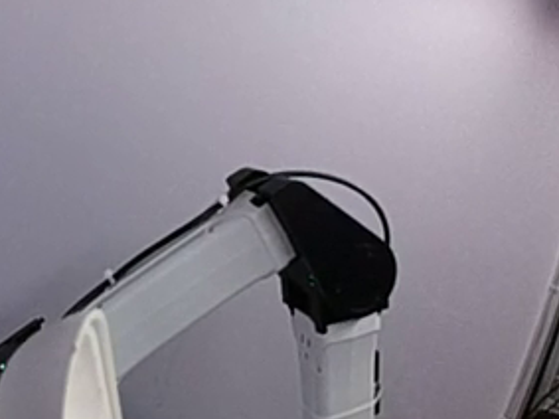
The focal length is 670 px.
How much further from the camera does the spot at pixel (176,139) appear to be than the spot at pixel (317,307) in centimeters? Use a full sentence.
Seen from the camera, the spot at pixel (176,139) lies further off than the spot at pixel (317,307) by about 25.8 cm.
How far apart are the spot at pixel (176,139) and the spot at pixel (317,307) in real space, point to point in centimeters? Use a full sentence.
The segment joining the spot at pixel (176,139) and the spot at pixel (317,307) has a length of 33.2 cm.
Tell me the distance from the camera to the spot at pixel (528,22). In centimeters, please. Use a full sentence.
Measured from the camera, the spot at pixel (528,22) is 79.2 cm away.
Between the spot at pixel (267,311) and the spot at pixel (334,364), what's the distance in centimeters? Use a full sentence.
As the crow flies, the spot at pixel (267,311) to the spot at pixel (334,364) is 28.0 cm.
